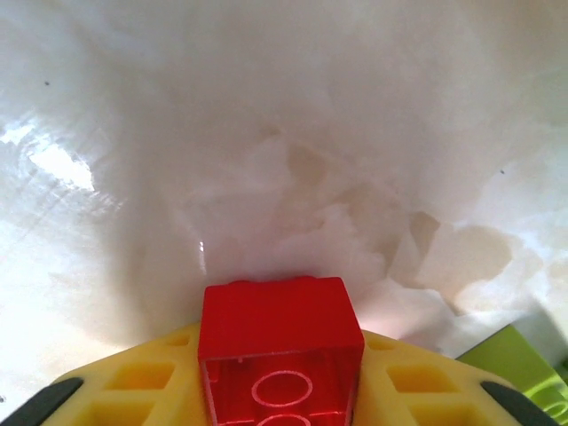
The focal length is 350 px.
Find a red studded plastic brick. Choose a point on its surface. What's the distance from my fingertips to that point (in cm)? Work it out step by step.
Where the fingertips would meet: pixel (281, 343), depth ≈ 9.4 cm
Red studded plastic brick: pixel (280, 342), depth ≈ 7.1 cm
Ahead = object depth − fingertip depth = 7.1 − 9.4 = -2.3 cm
Right of the fingertips ≈ 0.0 cm
Down from the fingertips ≈ -0.9 cm
Straight-line distance = √(ahead² + right² + down²) = √((-2.3)² + 0.0² + (-0.9)²) = 2.5 cm
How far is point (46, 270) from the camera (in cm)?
7.5
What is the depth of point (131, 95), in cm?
6.0
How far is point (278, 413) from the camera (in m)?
0.079
